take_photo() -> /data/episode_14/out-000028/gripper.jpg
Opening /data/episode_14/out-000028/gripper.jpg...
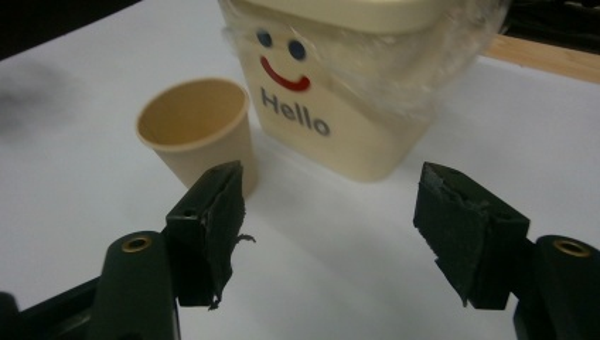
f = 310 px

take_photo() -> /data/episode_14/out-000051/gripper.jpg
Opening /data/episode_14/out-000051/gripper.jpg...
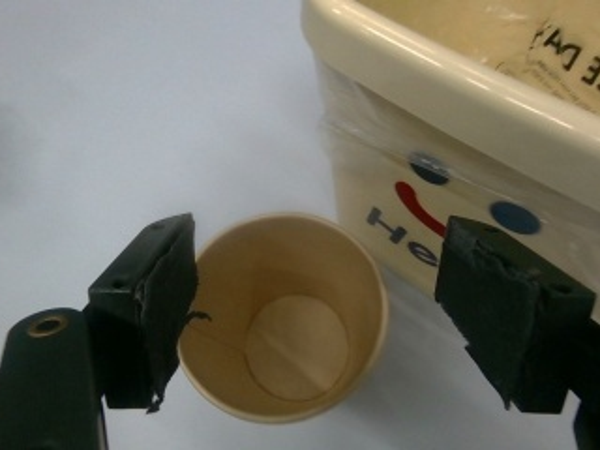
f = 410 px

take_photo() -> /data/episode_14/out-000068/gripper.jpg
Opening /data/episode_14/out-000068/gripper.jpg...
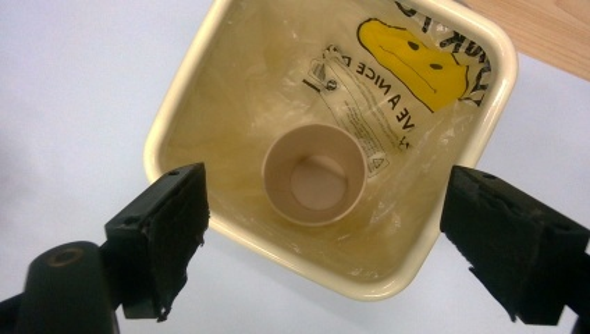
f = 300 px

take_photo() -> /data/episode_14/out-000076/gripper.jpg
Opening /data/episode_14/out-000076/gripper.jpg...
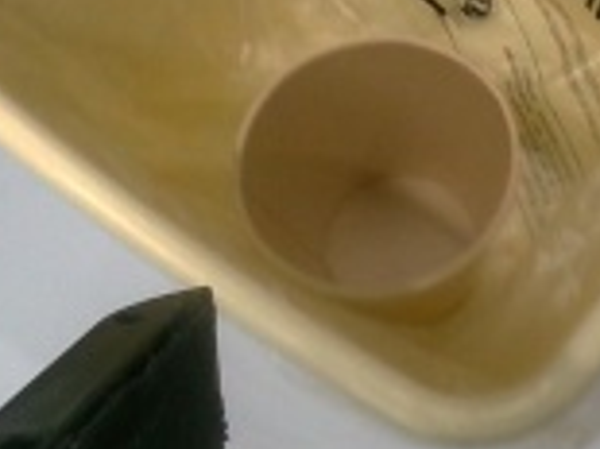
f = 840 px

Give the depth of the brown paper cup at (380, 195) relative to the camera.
0.299 m.

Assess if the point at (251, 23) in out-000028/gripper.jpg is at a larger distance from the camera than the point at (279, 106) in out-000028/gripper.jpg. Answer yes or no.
No.

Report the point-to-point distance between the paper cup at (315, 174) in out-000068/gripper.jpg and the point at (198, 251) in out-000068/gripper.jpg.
0.142 m.

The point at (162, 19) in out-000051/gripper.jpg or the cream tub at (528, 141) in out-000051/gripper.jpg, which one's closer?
The cream tub at (528, 141) in out-000051/gripper.jpg.

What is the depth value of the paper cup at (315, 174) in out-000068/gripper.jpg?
0.289 m.

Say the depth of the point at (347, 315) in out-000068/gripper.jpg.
0.294 m.

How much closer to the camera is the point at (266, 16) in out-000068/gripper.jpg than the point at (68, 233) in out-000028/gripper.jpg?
0.042 m.

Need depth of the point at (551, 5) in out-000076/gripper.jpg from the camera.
0.290 m.

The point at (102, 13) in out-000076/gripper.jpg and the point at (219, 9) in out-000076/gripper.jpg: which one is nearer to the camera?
The point at (102, 13) in out-000076/gripper.jpg.

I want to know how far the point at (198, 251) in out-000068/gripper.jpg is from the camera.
0.307 m.

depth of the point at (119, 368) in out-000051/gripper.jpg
0.070 m.

